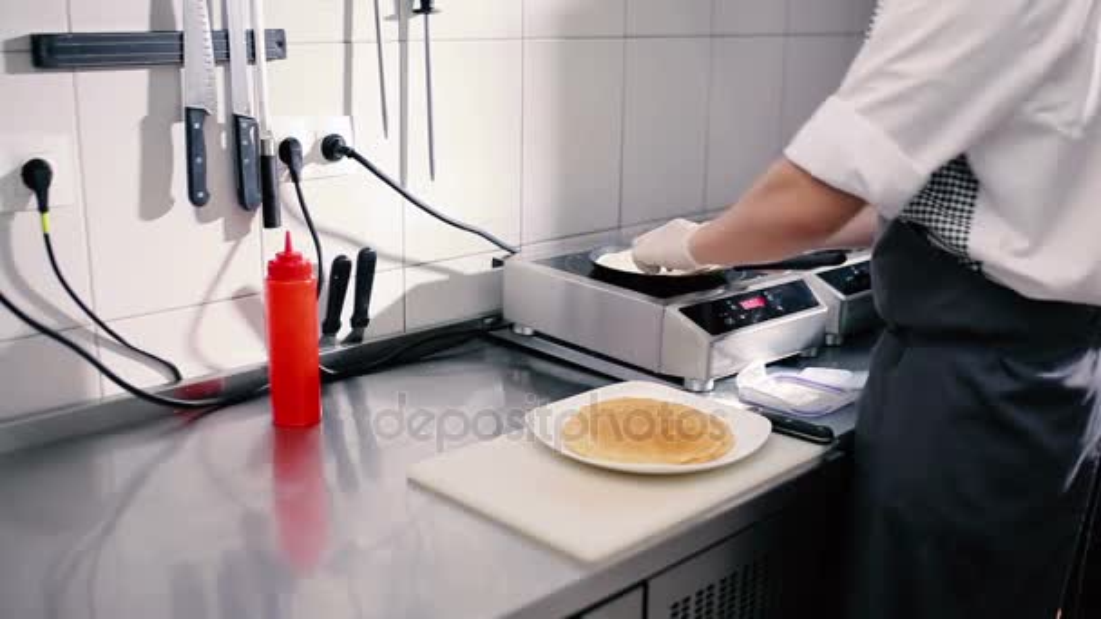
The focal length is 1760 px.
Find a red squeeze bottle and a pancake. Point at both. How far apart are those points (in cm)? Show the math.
Red squeeze bottle: pixel (294, 341), depth ≈ 229.7 cm
Pancake: pixel (647, 433), depth ≈ 224.1 cm
Difference across the image ≈ 47.3 cm
Depth difference = 229.7 - 224.1 = 5.6 cm
Total distance = √(difference across the image² + depth difference²) = √(47.3² + 5.6²) = 47.6 cm
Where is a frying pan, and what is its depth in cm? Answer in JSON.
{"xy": [701, 277], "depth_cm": 255.9}
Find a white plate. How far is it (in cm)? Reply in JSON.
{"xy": [728, 413], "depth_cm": 232.3}
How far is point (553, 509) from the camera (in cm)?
205.7
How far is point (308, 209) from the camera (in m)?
2.48
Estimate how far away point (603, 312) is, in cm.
253.2
